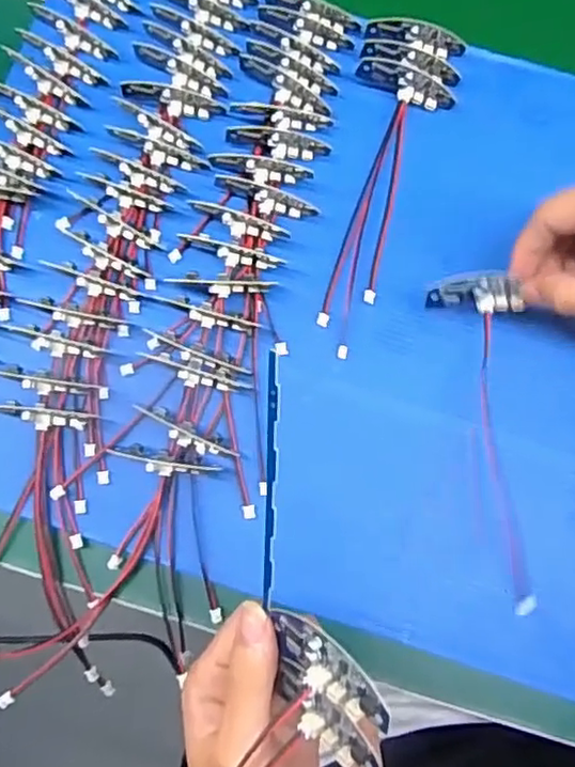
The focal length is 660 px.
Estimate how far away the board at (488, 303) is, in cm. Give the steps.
Endpoints: (440, 280), (534, 610)
Real size ≈ 18.8 cm
Size in the image = sqrt((534 - 440)^2 + (610 - 280)^2) = 343 px
Distance from the camera = focal length * real size / size in the image = 660 * 18.8 / 343 = 36.2 cm
